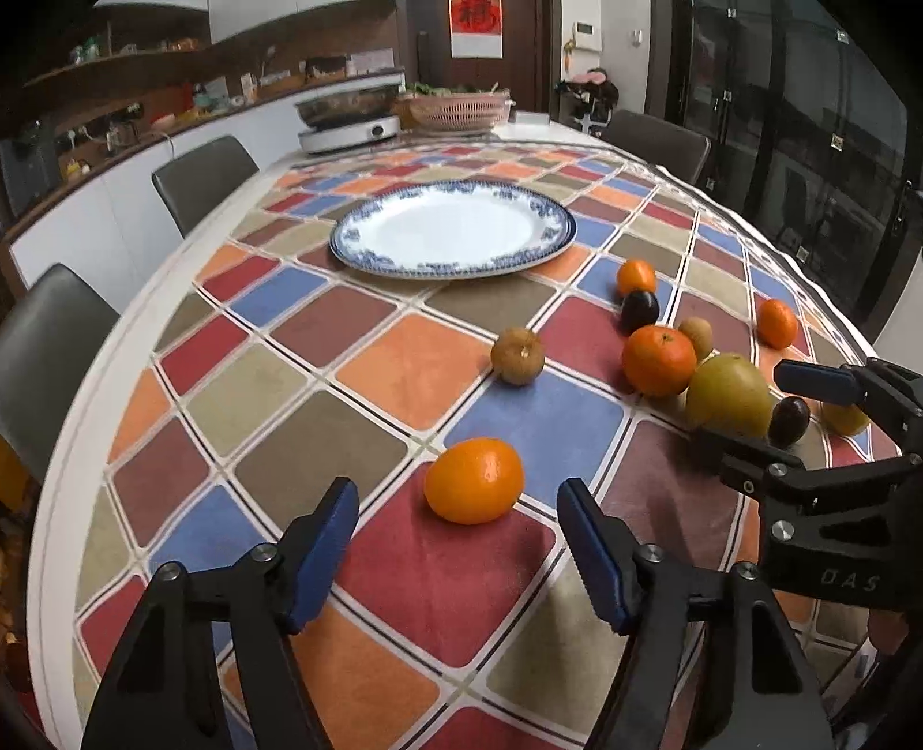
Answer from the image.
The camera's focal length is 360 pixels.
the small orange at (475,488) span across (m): 0.037
